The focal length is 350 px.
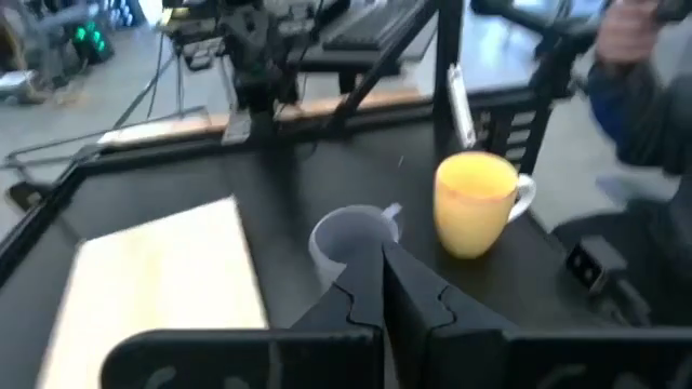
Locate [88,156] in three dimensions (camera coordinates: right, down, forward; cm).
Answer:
(-52.3, -8.5, 69.7)

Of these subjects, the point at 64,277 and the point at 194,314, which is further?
the point at 64,277

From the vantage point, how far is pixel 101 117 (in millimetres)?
3069

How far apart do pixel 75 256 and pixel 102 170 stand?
0.239 meters

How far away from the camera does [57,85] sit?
373.6 centimetres

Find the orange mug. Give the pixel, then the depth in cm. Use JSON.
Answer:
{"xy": [475, 203], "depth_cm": 36.2}

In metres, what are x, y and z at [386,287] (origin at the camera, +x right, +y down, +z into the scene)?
(0.009, 0.022, 0.086)

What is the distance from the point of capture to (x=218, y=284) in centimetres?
38.1

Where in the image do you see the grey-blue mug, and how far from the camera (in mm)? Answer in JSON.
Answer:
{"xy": [346, 243], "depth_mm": 394}

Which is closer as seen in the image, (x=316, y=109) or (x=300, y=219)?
(x=300, y=219)

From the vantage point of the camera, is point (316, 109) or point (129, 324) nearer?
point (129, 324)

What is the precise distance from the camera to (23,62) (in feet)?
11.707

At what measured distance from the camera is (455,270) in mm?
426

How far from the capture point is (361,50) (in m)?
0.903

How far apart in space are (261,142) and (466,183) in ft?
1.412

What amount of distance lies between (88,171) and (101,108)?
127.02 inches

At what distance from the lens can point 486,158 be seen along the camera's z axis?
415 mm

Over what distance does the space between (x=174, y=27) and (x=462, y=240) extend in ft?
1.470

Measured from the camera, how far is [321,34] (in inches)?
39.94
